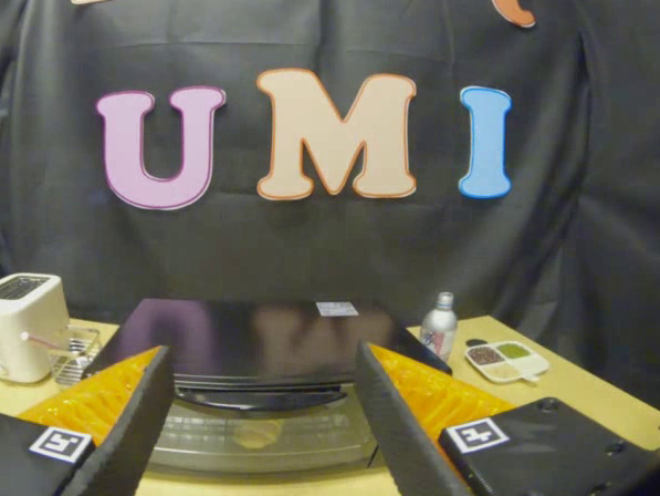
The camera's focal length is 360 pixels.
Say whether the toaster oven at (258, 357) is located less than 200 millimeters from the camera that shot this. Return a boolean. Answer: False
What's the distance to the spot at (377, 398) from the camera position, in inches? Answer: Around 4.7 inches.
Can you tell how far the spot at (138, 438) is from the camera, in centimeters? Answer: Around 8.5 centimeters.
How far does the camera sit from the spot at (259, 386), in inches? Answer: Around 11.0 inches.
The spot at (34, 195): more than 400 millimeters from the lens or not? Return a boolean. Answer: True
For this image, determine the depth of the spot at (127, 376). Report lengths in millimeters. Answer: Around 107 millimeters.
